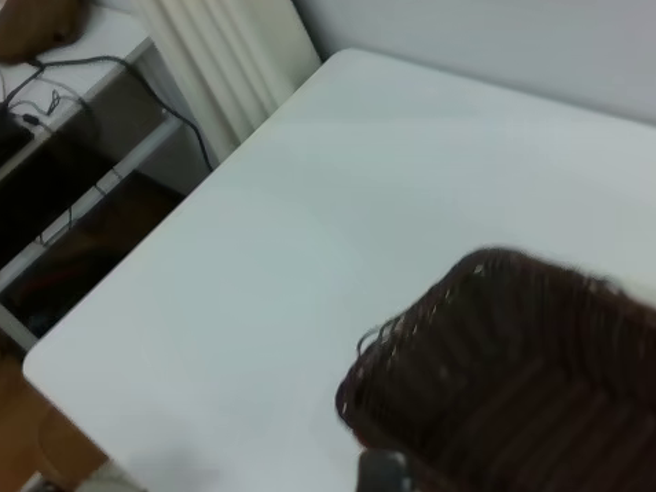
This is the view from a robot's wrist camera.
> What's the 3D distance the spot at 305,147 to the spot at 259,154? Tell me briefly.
Around 6.8 cm.
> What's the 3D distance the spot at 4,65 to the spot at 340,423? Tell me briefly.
Around 114.3 cm.
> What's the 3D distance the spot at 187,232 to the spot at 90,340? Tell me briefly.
Around 17.7 cm.
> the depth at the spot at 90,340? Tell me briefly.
Close to 98.0 cm.
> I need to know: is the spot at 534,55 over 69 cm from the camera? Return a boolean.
True
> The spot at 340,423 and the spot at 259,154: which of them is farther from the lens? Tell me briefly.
The spot at 259,154 is deeper.
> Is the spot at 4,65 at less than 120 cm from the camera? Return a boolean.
False
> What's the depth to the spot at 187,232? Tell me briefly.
It's roughly 104.1 cm from the lens.
